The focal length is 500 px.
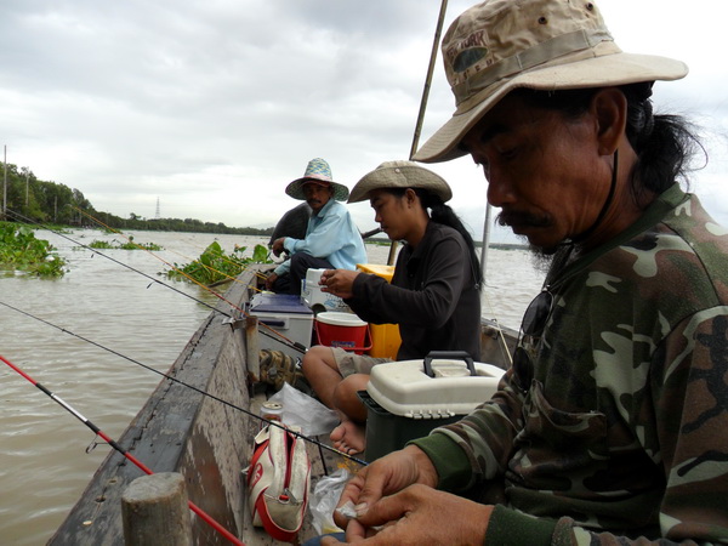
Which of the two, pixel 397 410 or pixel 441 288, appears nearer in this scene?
pixel 397 410

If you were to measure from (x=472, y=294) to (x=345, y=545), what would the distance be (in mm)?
1942

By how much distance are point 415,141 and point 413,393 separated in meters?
4.84

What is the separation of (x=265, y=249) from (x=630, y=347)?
580 inches

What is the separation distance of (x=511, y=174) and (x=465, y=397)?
55.1 inches

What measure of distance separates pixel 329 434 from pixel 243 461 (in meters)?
0.71

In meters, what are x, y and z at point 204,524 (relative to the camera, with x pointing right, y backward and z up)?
(-0.45, -1.41, -0.71)

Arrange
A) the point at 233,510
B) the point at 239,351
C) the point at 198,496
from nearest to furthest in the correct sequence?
the point at 198,496 → the point at 233,510 → the point at 239,351

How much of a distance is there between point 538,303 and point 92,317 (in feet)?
28.9

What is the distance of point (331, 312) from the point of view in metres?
4.48

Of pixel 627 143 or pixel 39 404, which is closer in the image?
pixel 627 143

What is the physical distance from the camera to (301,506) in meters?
2.00

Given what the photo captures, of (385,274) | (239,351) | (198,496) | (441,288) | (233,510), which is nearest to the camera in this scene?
(198,496)

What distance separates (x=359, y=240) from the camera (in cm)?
584

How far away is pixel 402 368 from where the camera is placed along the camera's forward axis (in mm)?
2332

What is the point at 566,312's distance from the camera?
1044 mm

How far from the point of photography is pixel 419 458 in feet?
4.53

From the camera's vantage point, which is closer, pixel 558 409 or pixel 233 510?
pixel 558 409

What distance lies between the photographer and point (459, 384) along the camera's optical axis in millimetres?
2211

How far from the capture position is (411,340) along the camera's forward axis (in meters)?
2.91

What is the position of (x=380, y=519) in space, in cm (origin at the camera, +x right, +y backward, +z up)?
(4, -112, -55)

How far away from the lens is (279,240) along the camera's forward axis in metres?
6.46

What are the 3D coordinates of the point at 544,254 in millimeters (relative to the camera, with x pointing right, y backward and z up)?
(483, -1343, 50)
